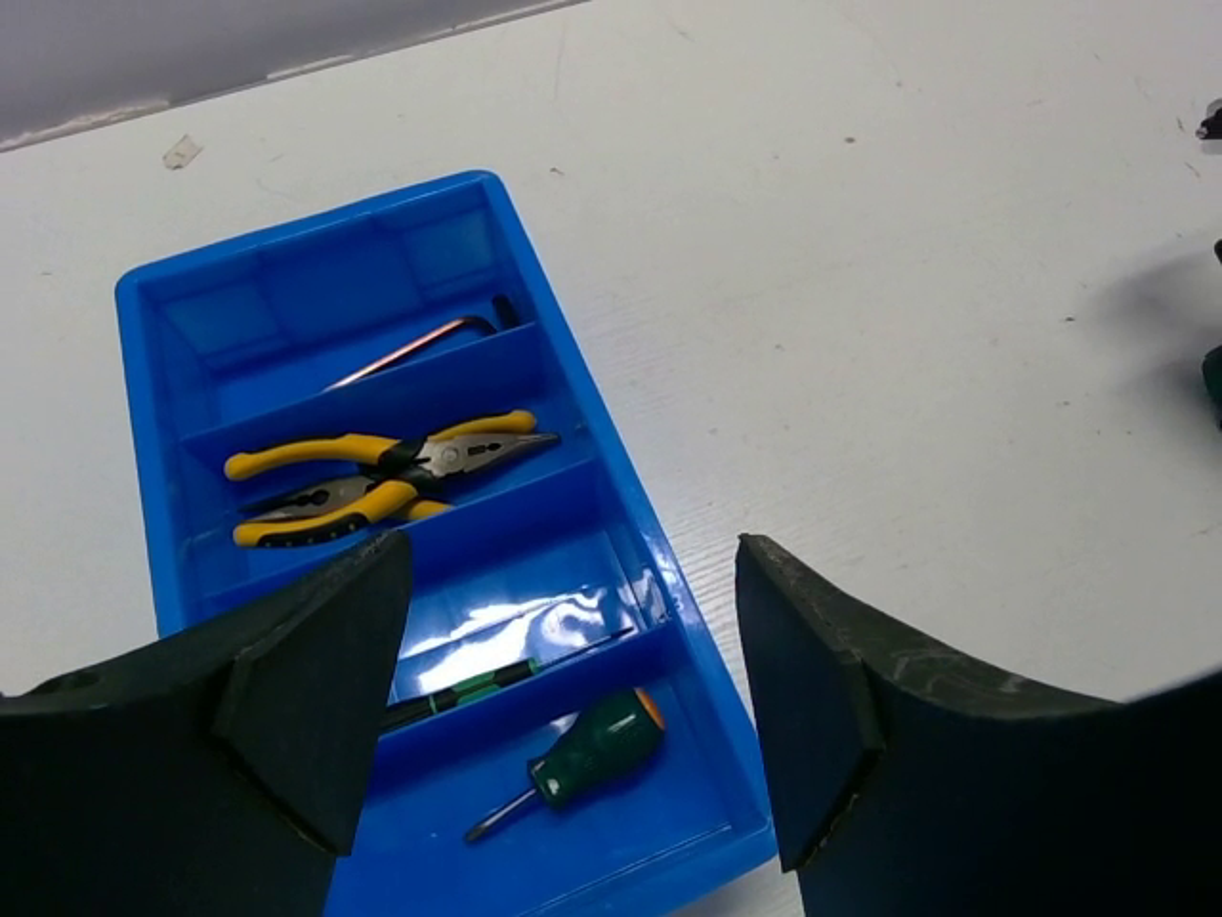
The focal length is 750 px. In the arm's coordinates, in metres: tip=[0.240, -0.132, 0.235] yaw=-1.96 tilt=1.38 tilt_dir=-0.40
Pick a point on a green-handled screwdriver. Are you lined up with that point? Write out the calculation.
Green-handled screwdriver: at (613, 736)
Spot straight below the gripper: (578, 719)
Gap right in the picture ≈ 0.015 m
Gap up in the picture ≈ -0.007 m
Picture right, in the arm's axes = (cos(yaw), sin(yaw)) = (cos(-1.96), sin(-1.96)) = (-0.379, -0.925)
Picture up, in the arm's axes = (-sin(yaw), cos(yaw)) = (0.925, -0.379)
Move = gap right × picture right + gap up × picture up = 0.015 × (-0.379, -0.925) + (-0.007) × (0.925, -0.379) = (-0.012, -0.011) m
New position = tip + move = (0.240, -0.132) + (-0.012, -0.011) = (0.228, -0.143) m
Distance to move = √((-0.012)² + (-0.011)²) = 0.016 m
Lined up (within 0.02 m)? 0.016 < 0.02, so yes
